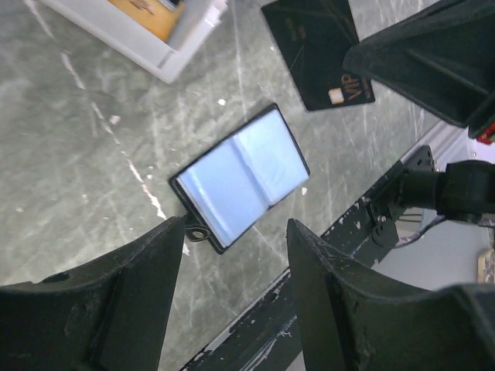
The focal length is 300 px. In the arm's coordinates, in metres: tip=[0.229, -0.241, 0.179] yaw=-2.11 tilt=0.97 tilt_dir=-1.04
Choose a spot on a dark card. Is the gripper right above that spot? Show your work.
Dark card: pixel (313, 31)
Where the gripper would land: (149, 199)
Offset right in the image: about 0.058 m
Offset up in the image: about 0.113 m
Image right, in the arm's axes = (cos(yaw), sin(yaw)) = (cos(-2.11), sin(-2.11)) = (-0.513, -0.858)
Image up, in the arm's axes = (-sin(yaw), cos(yaw)) = (0.858, -0.513)
Move = offset right * image right + offset up * image up = 0.058 * (-0.513, -0.858) + 0.113 * (0.858, -0.513) = (0.067, -0.108) m
New position = tip + move = (0.229, -0.241) + (0.067, -0.108) = (0.296, -0.349) m
Length of the move = sqrt(0.067^2 + (-0.108)^2) = 0.127 m
Lined up (within 0.02 m)? 0.127 >= 0.02, so no
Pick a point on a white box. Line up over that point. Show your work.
White box: pixel (165, 59)
Where the gripper would land: (149, 199)
Offset right in the image: about 0.004 m
Offset up in the image: about 0.120 m
Image right, in the arm's axes = (cos(yaw), sin(yaw)) = (cos(-2.11), sin(-2.11)) = (-0.513, -0.858)
Image up, in the arm's axes = (-sin(yaw), cos(yaw)) = (0.858, -0.513)
Move = offset right * image right + offset up * image up = 0.004 * (-0.513, -0.858) + 0.120 * (0.858, -0.513) = (0.101, -0.065) m
New position = tip + move = (0.229, -0.241) + (0.101, -0.065) = (0.330, -0.306) m
Length of the move = sqrt(0.101^2 + (-0.065)^2) = 0.120 m
Lined up already (within 0.02 m)? 0.120 >= 0.02, so no
